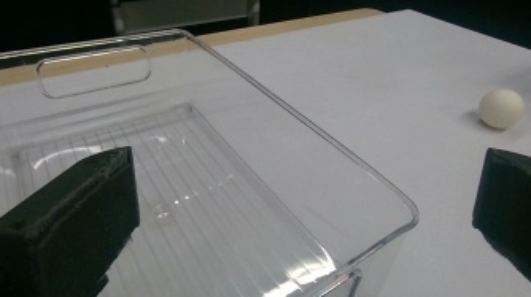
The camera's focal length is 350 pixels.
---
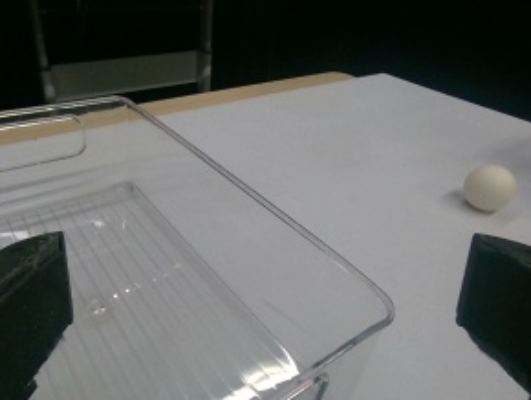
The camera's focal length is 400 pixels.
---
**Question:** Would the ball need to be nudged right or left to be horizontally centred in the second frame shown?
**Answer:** left

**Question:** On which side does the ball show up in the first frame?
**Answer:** right

